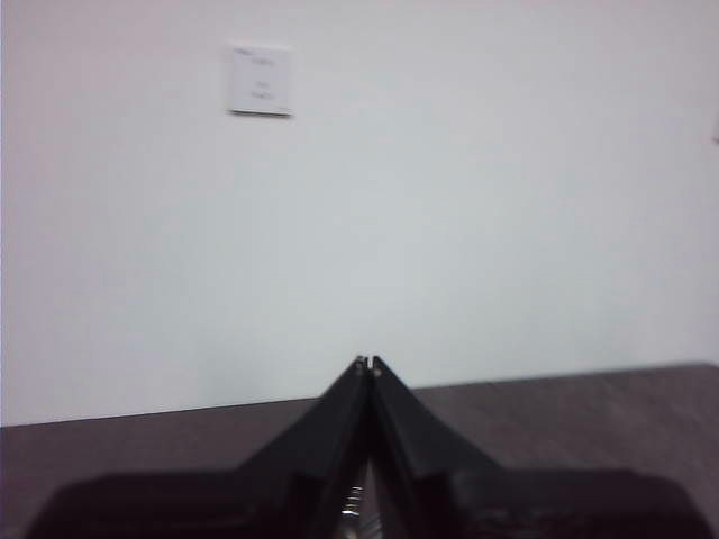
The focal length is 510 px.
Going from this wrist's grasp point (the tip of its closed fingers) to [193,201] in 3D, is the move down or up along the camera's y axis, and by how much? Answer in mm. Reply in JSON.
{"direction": "up", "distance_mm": 129}

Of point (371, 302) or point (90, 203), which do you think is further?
point (371, 302)

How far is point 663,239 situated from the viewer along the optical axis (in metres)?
0.98

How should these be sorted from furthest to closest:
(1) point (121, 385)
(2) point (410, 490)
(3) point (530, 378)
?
(3) point (530, 378), (1) point (121, 385), (2) point (410, 490)

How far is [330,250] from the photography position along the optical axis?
0.83 meters

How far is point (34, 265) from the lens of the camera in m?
0.73

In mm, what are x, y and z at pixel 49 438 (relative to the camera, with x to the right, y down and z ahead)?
(-451, 239, 726)

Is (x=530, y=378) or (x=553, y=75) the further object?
(x=530, y=378)

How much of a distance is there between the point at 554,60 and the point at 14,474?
3.262 feet

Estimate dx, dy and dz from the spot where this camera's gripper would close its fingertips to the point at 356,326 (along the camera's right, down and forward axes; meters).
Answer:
(-0.019, 0.070, 0.743)

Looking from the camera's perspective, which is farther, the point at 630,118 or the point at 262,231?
the point at 630,118

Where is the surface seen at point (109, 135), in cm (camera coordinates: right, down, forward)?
(-35.9, -18.8, 71.3)

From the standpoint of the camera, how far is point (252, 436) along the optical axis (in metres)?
0.76

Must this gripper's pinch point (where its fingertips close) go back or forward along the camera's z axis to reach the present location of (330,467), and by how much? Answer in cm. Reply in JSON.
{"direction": "back", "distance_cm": 5.3}

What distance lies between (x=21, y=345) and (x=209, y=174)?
0.37 metres

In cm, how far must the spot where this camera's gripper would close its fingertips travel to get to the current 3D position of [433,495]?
7.2

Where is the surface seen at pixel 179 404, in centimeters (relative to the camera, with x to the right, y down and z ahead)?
(-30.3, 21.7, 82.4)

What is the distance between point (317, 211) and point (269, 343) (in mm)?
231

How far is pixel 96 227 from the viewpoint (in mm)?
737

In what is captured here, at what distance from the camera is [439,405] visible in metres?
0.87

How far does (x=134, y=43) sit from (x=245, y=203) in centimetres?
25.8

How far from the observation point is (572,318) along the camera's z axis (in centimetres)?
98.3

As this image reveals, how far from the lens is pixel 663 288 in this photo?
1012mm

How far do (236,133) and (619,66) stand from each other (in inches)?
25.69

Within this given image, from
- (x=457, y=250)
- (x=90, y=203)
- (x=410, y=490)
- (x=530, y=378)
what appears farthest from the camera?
(x=530, y=378)

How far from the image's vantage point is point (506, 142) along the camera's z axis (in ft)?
2.82

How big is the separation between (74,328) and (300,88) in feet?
1.60
